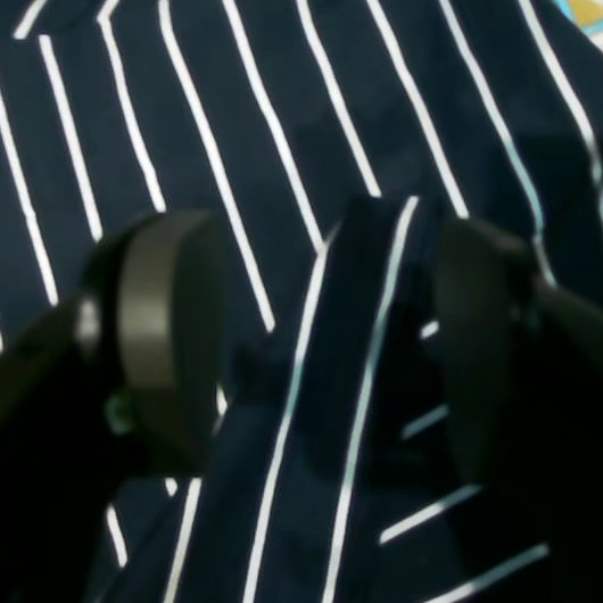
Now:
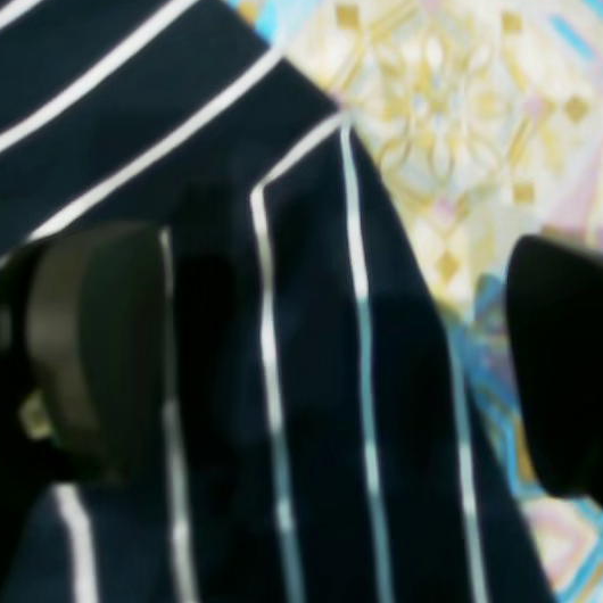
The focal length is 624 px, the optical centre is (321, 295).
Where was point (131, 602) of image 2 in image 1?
[317, 163]
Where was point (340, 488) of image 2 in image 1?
[440, 62]
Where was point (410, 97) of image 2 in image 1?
out of view
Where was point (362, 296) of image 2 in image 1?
out of view
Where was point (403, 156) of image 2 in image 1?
out of view
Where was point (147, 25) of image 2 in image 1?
out of view
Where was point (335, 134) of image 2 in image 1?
out of view
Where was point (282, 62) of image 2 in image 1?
out of view
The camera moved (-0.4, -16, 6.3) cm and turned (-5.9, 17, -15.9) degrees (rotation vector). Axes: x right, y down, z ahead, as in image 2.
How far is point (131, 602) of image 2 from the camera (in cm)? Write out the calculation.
In image 1: (317, 163)
Lens distortion: small
With the camera's turn undone = (317, 163) rotated by (5.9, -17, 15.9) degrees = (175, 65)
Disparity in y = 65 - 602 = -537 px
Pixels from centre = 65 - 295 = -230 px
Depth = (focal length * move down - pixels from centre * move ahead) / disparity = (624 * (-16) - (-230) * 6.3) / (-537) = (-9984 - (-1449)) / (-537) = -8535 / (-537) = 15.9 cm
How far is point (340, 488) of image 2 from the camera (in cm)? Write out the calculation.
In image 1: (440, 62)
Lens distortion: small
With the camera's turn undone = (440, 62) rotated by (5.9, -17, 15.9) degrees = (326, 11)
Disparity in y = 11 - 488 = -477 px
Pixels from centre = 11 - 295 = -284 px
Depth = (focal length * move down - pixels from centre * move ahead) / disparity = (624 * (-16) - (-284) * 6.3) / (-477) = (-9984 - (-1789.2)) / (-477) = -8194.8 / (-477) = 17.2 cm
